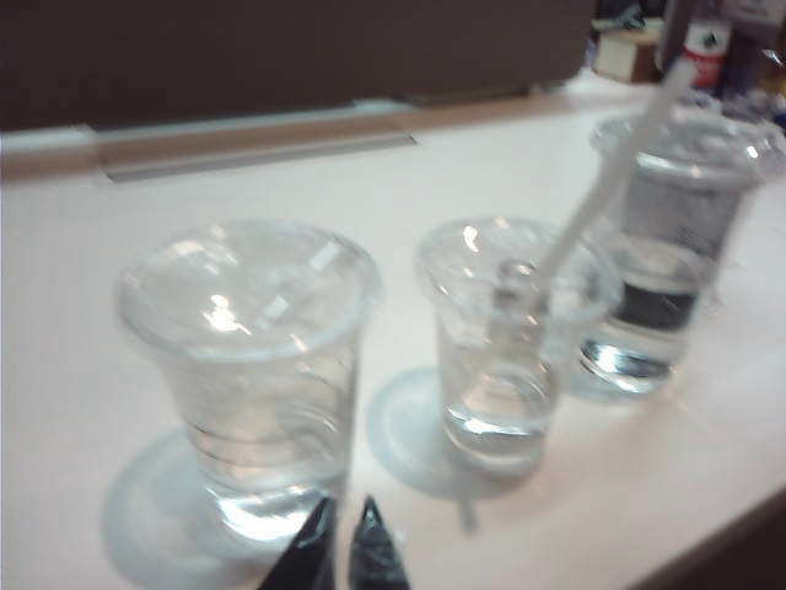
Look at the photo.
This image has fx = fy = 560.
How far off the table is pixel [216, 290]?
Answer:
Its height is 12.5 centimetres.
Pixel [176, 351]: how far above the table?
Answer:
It's 12.3 centimetres up.
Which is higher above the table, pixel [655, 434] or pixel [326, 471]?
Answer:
It's pixel [326, 471].
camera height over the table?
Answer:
It's 24.1 centimetres up.
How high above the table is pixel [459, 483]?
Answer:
Its height is 0.0 centimetres.
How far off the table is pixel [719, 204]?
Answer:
It's 13.4 centimetres up.
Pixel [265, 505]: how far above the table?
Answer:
Its height is 3.3 centimetres.
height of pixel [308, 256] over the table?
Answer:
It's 12.7 centimetres up.
